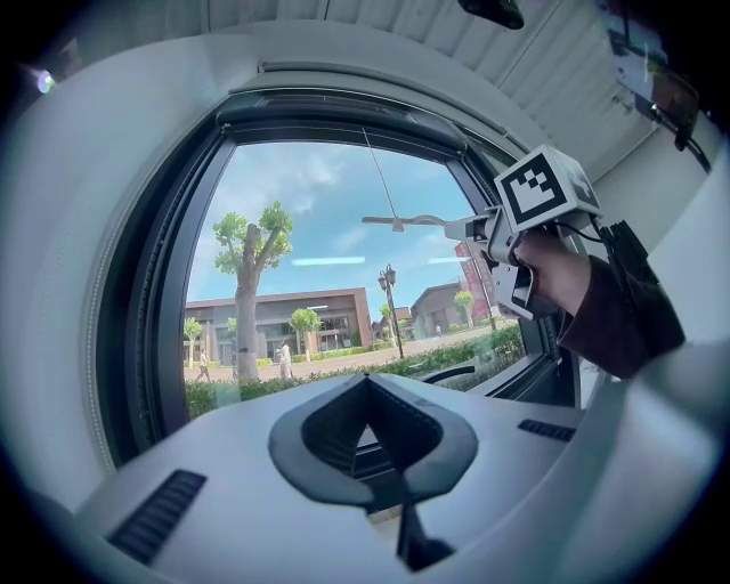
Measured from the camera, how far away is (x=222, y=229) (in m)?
0.295

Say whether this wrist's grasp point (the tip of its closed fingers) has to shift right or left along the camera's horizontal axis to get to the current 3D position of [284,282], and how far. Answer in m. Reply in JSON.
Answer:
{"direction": "left", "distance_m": 0.156}

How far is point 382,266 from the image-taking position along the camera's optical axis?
362mm

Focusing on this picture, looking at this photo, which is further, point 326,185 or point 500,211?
point 326,185

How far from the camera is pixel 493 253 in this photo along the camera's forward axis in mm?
156

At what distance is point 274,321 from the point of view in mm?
277

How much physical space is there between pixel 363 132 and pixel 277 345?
1.911ft

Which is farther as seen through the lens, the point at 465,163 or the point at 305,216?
the point at 465,163

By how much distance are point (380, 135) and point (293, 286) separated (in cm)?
50.1

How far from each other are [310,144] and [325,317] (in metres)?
0.532

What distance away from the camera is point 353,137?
0.408m

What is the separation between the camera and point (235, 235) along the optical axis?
30.0 centimetres

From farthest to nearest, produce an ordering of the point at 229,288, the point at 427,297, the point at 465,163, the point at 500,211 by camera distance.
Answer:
the point at 465,163 > the point at 427,297 > the point at 229,288 > the point at 500,211

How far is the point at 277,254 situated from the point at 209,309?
164 mm

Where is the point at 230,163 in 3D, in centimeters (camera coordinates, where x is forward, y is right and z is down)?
(34.9, -38.1, -36.2)

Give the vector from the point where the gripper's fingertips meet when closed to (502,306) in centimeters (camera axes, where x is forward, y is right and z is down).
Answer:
(6.4, 15.6, -3.5)

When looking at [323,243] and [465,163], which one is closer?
[323,243]

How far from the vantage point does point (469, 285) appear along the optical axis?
1.333ft

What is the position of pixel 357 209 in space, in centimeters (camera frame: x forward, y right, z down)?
(39.2, -1.8, -19.6)

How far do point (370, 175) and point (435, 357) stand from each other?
1.642 feet

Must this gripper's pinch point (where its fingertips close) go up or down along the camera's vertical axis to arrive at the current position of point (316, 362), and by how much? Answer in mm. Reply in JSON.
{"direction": "down", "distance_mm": 69}

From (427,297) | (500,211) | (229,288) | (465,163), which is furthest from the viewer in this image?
(465,163)

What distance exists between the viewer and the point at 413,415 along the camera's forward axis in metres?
0.064

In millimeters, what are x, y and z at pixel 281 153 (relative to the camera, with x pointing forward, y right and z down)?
(394, -244, -401)

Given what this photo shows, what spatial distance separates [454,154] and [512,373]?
0.715 m

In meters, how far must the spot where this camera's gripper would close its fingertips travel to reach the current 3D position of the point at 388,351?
0.209

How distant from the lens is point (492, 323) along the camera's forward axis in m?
0.387
